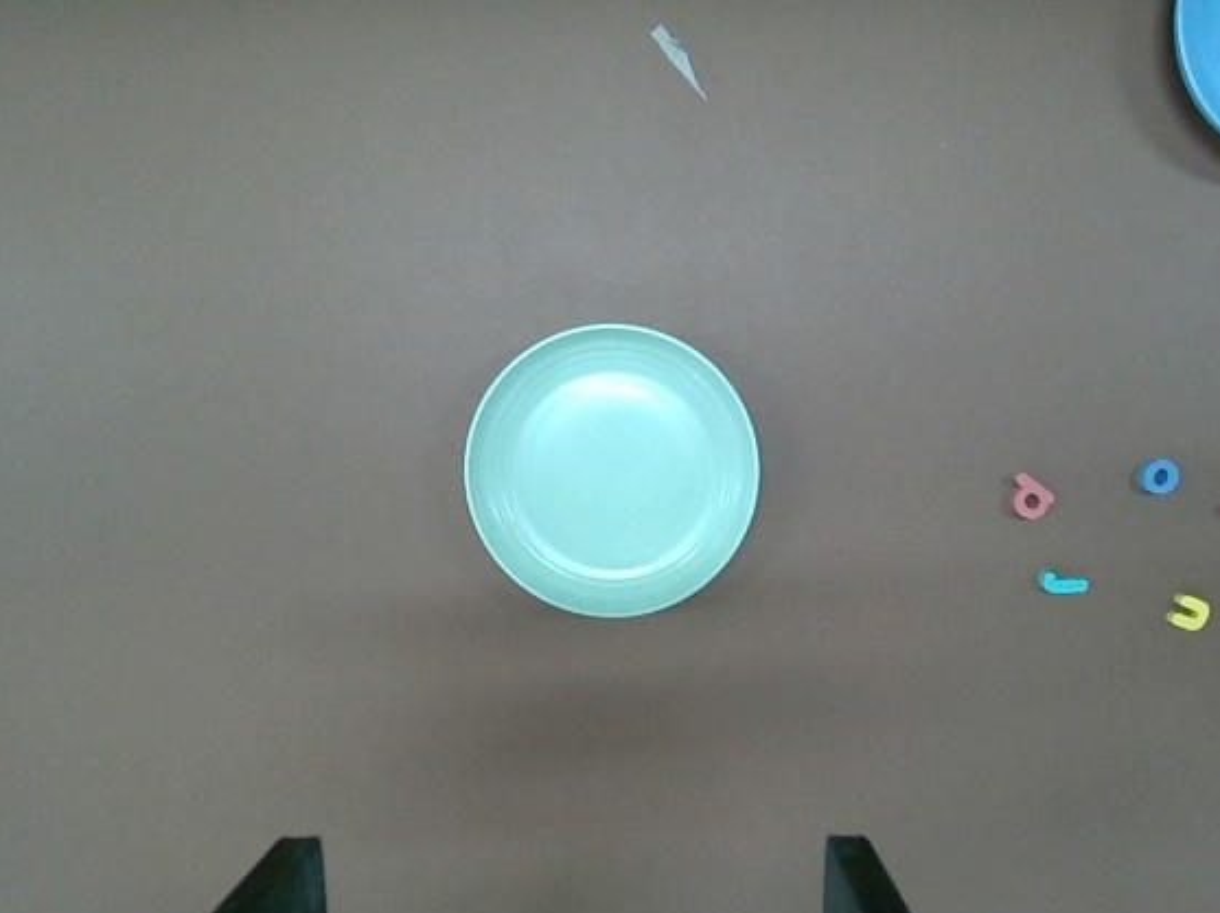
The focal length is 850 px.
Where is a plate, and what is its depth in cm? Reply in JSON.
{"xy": [612, 460], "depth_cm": 58.8}
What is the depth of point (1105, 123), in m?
0.558
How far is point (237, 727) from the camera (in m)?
0.624
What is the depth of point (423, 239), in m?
0.569
